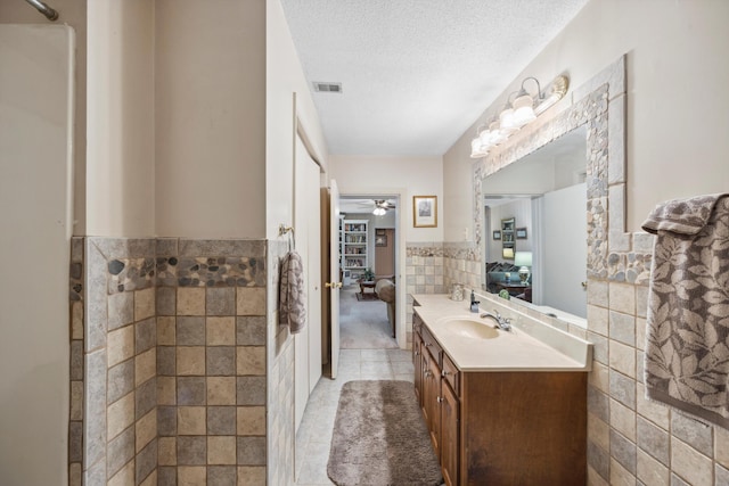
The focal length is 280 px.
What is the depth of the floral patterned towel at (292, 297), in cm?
117.1
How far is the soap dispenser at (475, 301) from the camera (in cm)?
233.0
